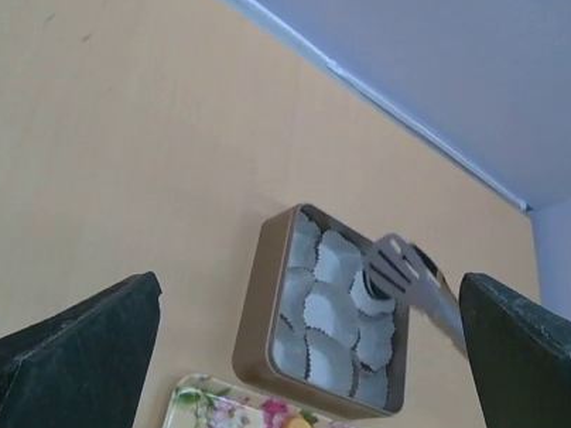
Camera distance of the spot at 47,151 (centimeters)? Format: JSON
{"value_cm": 47.6}
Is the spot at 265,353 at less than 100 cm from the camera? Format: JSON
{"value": true}
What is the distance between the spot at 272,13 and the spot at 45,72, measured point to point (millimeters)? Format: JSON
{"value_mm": 343}
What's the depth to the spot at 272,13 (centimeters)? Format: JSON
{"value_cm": 74.4}
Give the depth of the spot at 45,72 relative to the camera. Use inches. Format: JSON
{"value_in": 19.7}
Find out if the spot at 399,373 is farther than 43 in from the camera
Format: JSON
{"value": false}
